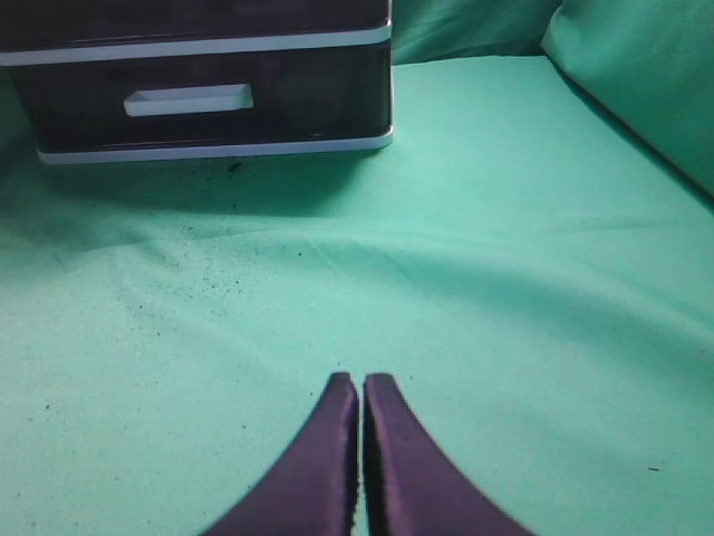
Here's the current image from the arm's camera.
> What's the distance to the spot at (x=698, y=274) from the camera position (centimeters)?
31.1 cm
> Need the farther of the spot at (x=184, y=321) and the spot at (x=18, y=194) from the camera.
the spot at (x=18, y=194)
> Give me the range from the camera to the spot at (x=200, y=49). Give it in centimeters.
43.7 cm
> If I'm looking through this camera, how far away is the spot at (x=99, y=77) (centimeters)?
45.6 cm
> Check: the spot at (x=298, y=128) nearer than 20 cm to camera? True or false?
false
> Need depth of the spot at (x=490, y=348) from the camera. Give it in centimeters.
27.7 cm
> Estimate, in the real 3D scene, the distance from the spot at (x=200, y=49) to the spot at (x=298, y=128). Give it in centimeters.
9.8 cm
